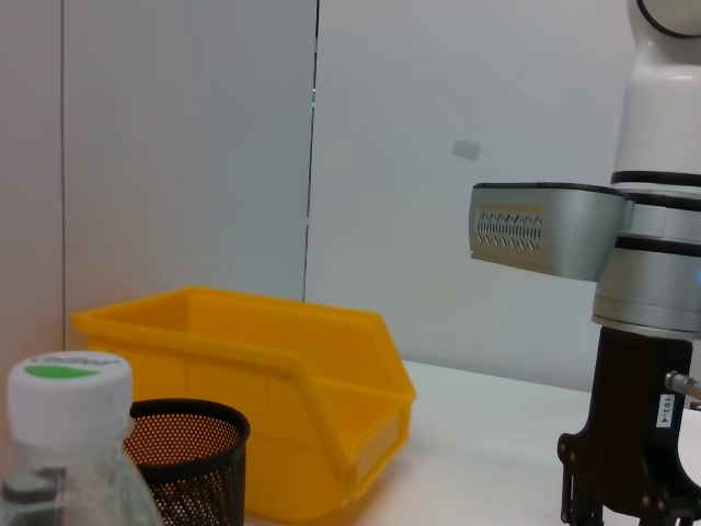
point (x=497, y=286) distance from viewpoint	79.7 cm
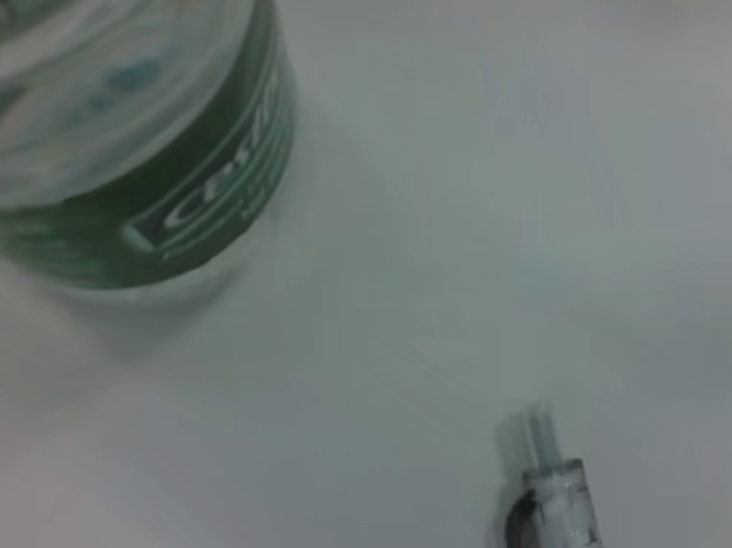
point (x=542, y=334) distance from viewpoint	19.5 cm
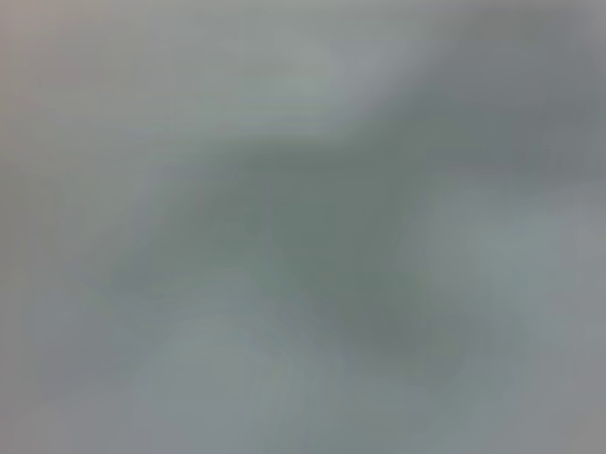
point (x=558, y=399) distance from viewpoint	25.2 cm
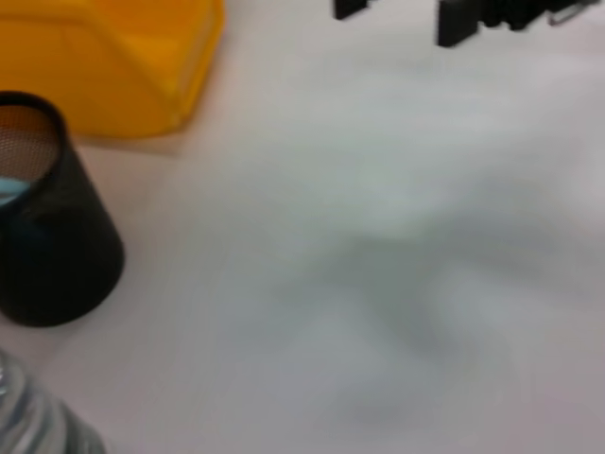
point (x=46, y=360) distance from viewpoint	32.2 cm
